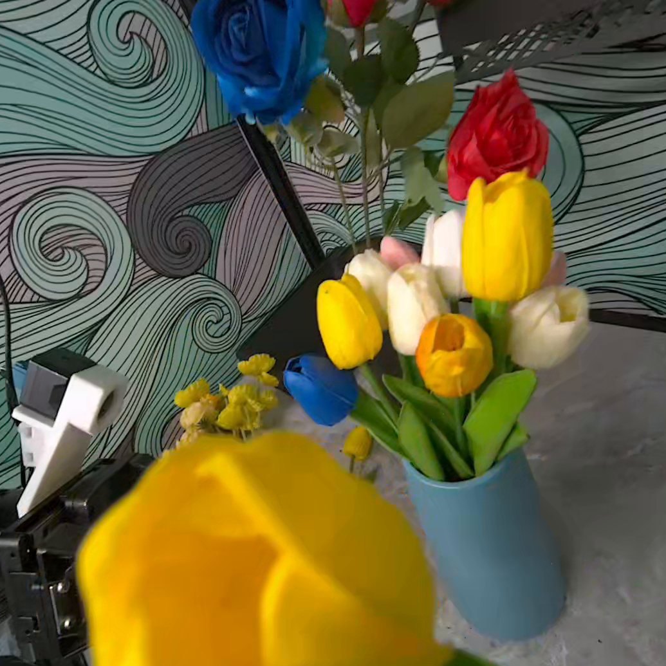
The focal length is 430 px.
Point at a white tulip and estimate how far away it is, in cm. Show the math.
Pixel: (548, 317)
Endpoints: (548, 287), (548, 367)
Span in the image = 367 - 287 = 80 px
True span ≈ 3.3 cm
Distance = focal length · true span / span in the image = 430 · 3.3 / 80 = 17.7 cm
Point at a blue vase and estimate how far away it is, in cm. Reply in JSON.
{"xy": [488, 535], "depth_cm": 28.7}
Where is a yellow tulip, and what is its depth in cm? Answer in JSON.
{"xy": [506, 242], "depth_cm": 16.1}
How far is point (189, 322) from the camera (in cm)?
77.4
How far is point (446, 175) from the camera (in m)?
0.324
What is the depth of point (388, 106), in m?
0.310
